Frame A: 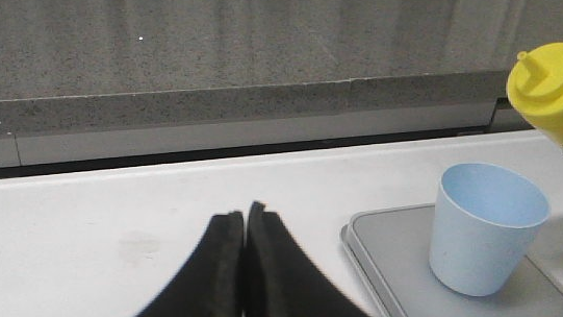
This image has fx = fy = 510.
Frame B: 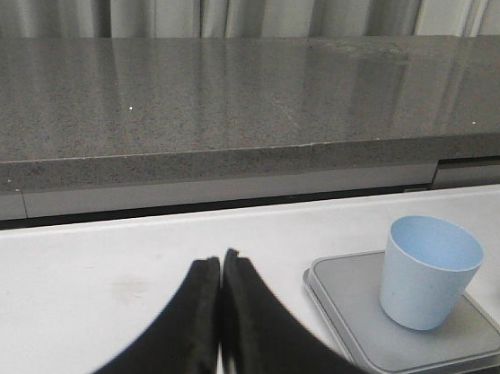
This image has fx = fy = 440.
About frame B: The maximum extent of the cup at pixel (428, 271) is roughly 0.100 meters.
